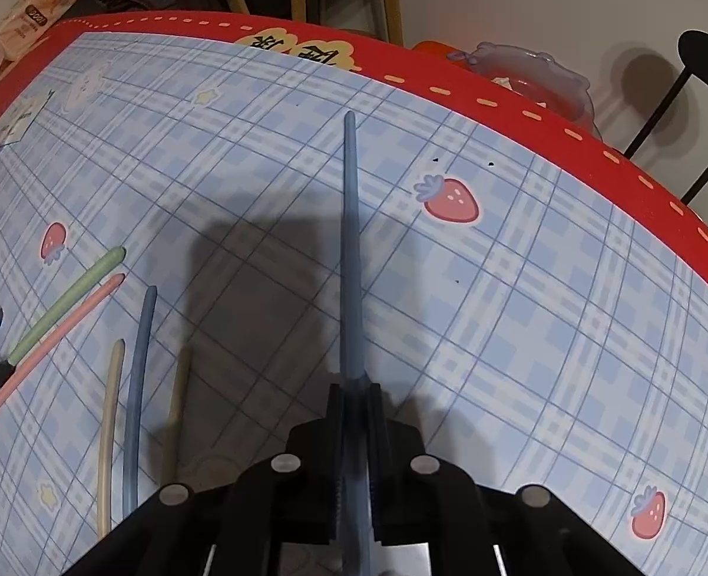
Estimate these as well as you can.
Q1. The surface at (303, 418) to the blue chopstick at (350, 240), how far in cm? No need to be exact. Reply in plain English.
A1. Approximately 7 cm.

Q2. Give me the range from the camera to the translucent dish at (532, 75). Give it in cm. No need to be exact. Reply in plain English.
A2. Somewhere near 69 cm.

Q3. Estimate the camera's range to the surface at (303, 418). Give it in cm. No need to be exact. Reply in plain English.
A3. That's 13 cm.

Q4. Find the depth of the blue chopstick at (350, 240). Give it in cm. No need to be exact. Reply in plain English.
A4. The camera is 15 cm from the blue chopstick at (350, 240).

